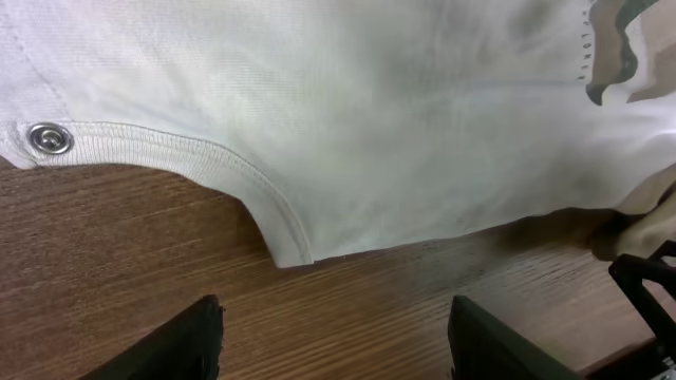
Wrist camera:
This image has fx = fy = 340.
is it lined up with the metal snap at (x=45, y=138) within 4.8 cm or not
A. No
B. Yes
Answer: A
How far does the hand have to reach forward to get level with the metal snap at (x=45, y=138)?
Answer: 17 mm
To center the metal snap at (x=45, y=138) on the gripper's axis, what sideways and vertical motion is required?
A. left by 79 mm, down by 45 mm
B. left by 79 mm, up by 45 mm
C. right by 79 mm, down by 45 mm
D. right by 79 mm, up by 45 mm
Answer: B
